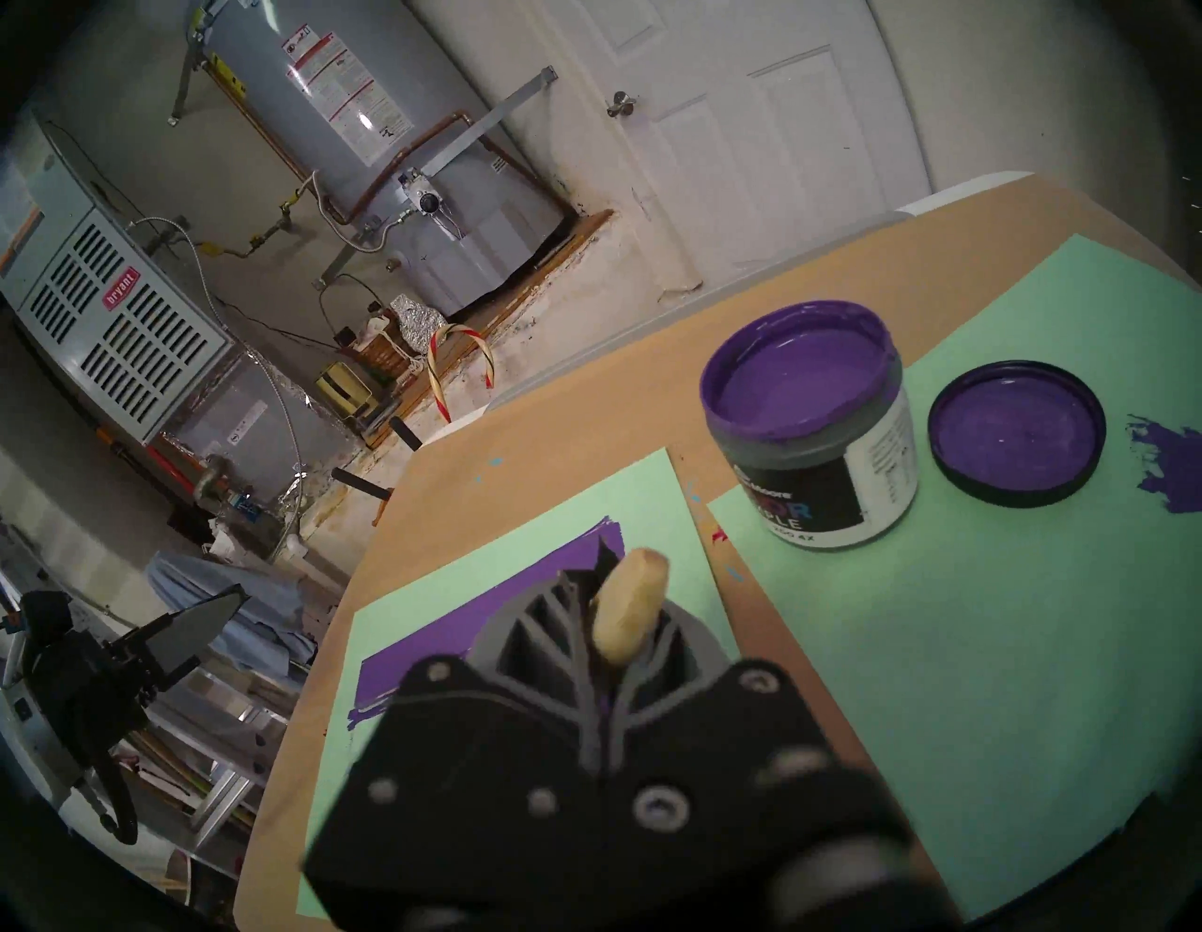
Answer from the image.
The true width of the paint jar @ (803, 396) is 6.2 cm.
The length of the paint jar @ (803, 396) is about 9.9 cm.
